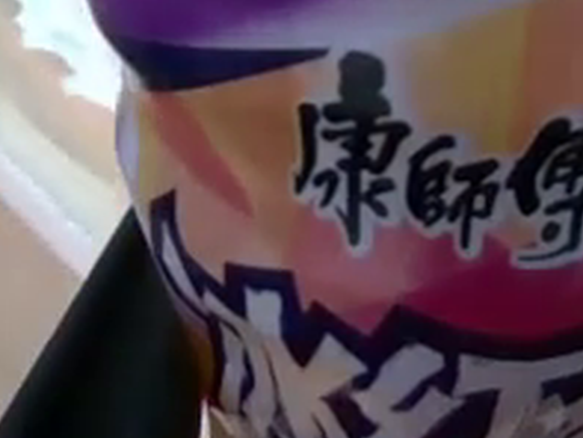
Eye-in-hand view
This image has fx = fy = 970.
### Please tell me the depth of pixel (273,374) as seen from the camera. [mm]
83 mm.

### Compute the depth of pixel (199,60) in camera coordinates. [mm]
67 mm.

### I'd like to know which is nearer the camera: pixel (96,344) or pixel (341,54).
Pixel (341,54).

